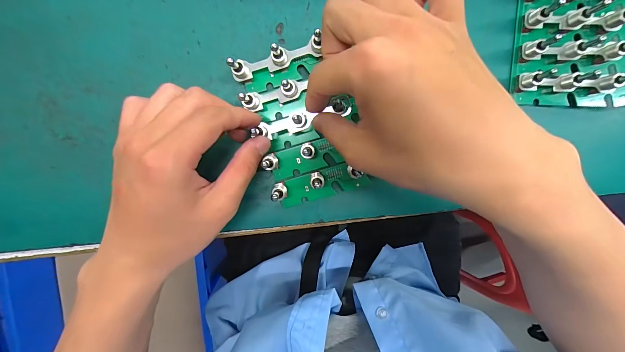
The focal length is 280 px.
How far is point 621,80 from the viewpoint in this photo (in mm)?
227

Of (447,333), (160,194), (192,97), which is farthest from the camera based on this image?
(447,333)

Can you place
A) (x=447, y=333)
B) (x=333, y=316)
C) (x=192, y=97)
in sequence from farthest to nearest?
1. (x=333, y=316)
2. (x=447, y=333)
3. (x=192, y=97)

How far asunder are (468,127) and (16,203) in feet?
1.117

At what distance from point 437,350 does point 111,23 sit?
374 mm

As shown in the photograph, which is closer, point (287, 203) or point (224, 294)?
point (287, 203)

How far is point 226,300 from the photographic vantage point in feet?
1.278

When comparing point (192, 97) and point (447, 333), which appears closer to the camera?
point (192, 97)

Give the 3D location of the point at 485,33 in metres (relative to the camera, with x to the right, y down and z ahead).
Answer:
(0.157, -0.129, 0.255)

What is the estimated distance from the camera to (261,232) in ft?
0.830

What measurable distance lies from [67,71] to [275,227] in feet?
0.702

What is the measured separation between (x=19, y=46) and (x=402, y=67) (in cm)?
29.5

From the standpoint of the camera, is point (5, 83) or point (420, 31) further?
point (5, 83)

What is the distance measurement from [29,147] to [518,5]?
435mm

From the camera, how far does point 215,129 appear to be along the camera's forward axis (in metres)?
0.178

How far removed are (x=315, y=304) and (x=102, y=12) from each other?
1.030 feet

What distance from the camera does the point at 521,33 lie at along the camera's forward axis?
0.811ft

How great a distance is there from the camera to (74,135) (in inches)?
9.19

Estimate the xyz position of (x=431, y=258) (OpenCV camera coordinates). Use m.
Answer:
(0.172, 0.120, 0.406)

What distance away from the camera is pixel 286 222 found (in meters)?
0.254

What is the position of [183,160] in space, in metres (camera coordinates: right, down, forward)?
(-0.075, -0.009, 0.164)

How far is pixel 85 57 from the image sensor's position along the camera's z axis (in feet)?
0.761

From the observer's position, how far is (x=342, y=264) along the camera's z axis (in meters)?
0.378
